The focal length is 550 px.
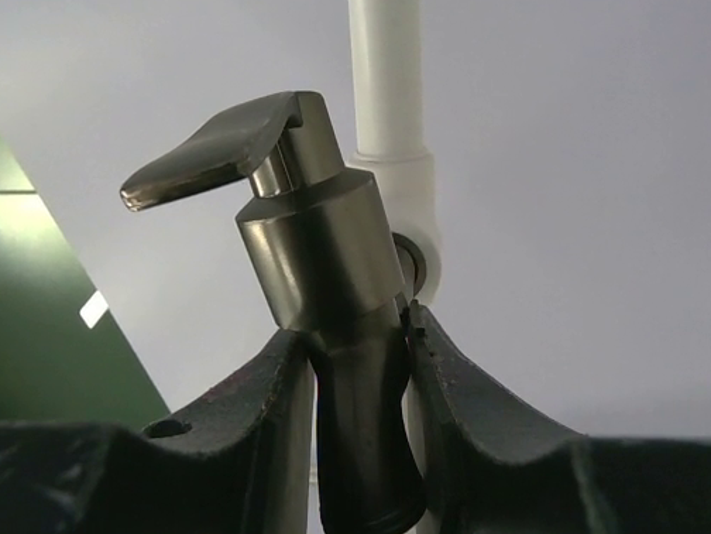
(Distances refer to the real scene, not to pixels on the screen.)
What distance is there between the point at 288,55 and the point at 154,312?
466 mm

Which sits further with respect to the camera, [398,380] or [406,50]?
[406,50]

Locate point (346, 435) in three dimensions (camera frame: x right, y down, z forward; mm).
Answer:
(-2, 36, 121)

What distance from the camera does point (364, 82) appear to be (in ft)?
0.550

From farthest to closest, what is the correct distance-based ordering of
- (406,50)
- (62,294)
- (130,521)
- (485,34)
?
(62,294) → (485,34) → (406,50) → (130,521)

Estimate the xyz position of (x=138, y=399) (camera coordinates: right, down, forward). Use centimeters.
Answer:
(-89.1, 54.2, 233.4)

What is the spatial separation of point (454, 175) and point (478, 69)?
0.115m

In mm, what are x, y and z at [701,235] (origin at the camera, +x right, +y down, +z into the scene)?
(353, -32, 543)

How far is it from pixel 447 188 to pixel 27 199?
5.307ft

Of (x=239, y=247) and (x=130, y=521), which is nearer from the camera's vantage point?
(x=130, y=521)

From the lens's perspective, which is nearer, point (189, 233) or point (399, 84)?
point (399, 84)

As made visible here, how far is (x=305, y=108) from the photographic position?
117 mm

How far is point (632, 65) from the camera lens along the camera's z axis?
0.450 metres

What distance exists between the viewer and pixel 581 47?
1.476 ft

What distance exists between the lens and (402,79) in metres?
0.166

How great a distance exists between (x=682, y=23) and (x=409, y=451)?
0.456 meters

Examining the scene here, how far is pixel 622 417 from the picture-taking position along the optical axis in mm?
763

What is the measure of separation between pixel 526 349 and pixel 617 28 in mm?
411

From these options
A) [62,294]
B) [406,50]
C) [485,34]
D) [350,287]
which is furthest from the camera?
[62,294]

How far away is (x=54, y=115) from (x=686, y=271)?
0.711 m

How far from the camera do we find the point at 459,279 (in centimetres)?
65.6

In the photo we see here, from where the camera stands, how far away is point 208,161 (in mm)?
89

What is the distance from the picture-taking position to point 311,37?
1.607ft
